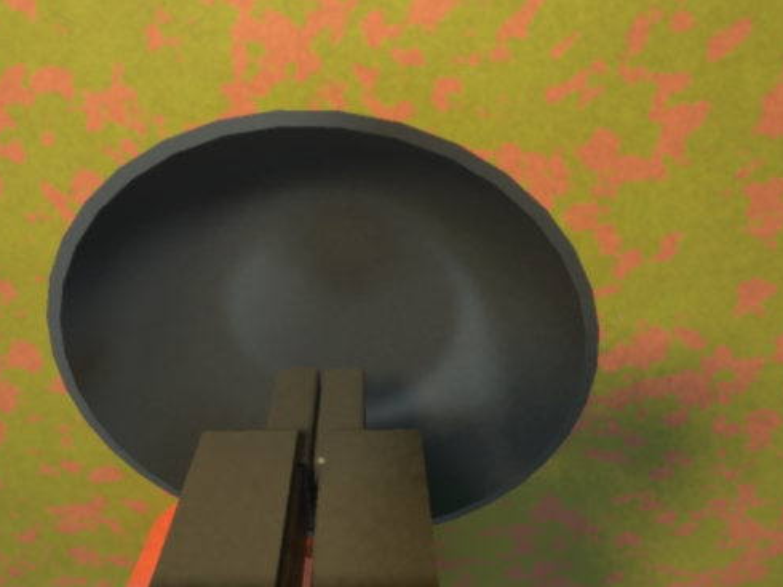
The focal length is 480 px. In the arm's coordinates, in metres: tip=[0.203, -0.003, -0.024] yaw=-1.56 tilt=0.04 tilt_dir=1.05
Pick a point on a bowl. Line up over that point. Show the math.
Bowl: pixel (323, 287)
Spot straight below the gripper: (334, 323)
Error right in the picture: about -0.003 m
Error up in the picture: about 0.012 m
Picture right, in the arm's axes = (cos(yaw), sin(yaw)) = (cos(-1.56), sin(-1.56)) = (0.011, -1.000)
Picture up, in the arm's axes = (-sin(yaw), cos(yaw)) = (1.000, 0.011)
Move = error right * picture right + error up * picture up = -0.003 * (0.011, -1.000) + 0.012 * (1.000, 0.011) = (0.012, 0.003) m
New position = tip + move = (0.203, -0.003) + (0.012, 0.003) = (0.215, 0.000) m
Distance to move = sqrt(0.012^2 + 0.003^2) = 0.012 m
Lined up before moving (within 0.02 m)? 0.012 < 0.02, so yes
